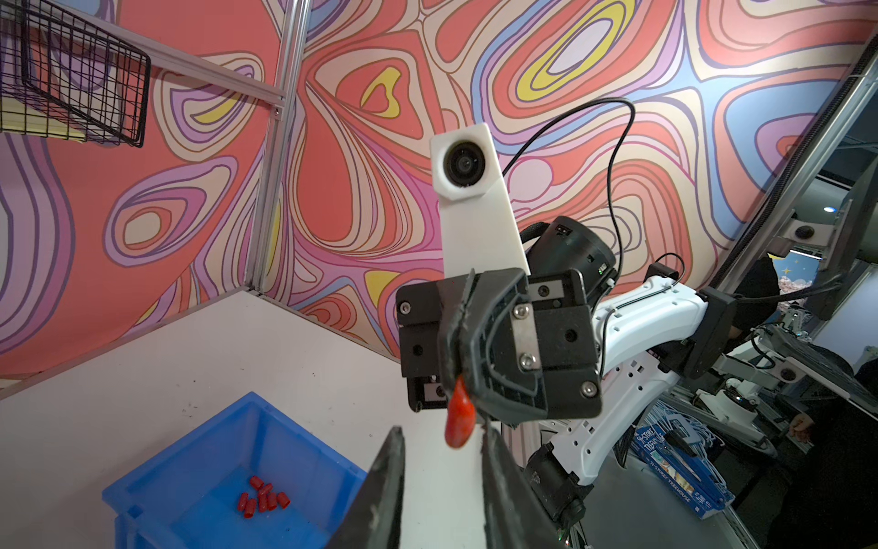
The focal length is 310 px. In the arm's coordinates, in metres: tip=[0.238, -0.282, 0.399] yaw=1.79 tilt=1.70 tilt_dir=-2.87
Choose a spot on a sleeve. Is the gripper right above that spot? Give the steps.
Sleeve: at (460, 418)
Where the gripper would land: (441, 443)
Error right in the picture: about 0.002 m
Error up in the picture: about -0.002 m
Picture right, in the arm's axes = (cos(yaw), sin(yaw)) = (cos(1.79), sin(1.79)) = (-0.217, 0.976)
Picture up, in the arm's axes = (-sin(yaw), cos(yaw)) = (-0.976, -0.217)
Move = error right * picture right + error up * picture up = 0.002 * (-0.217, 0.976) + (-0.002) * (-0.976, -0.217) = (0.002, 0.002) m
Target = tip + move = (0.238, -0.282) + (0.002, 0.002) = (0.240, -0.280) m
Length of the move = sqrt(0.002^2 + 0.002^2) = 0.003 m
Lined up (within 0.02 m)? 0.003 < 0.02, so yes
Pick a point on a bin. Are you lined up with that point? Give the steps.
Bin: at (213, 428)
Where the gripper would land: (441, 443)
Error right in the picture: about -0.179 m
Error up in the picture: about 0.211 m
Picture right, in the arm's axes = (cos(yaw), sin(yaw)) = (cos(1.79), sin(1.79)) = (-0.217, 0.976)
Picture up, in the arm's axes = (-sin(yaw), cos(yaw)) = (-0.976, -0.217)
Move = error right * picture right + error up * picture up = -0.179 * (-0.217, 0.976) + 0.211 * (-0.976, -0.217) = (-0.167, -0.220) m
Target = tip + move = (0.238, -0.282) + (-0.167, -0.220) = (0.071, -0.502) m
Length of the move = sqrt((-0.167)^2 + (-0.220)^2) = 0.276 m
Lined up (within 0.02 m)? 0.276 >= 0.02, so no
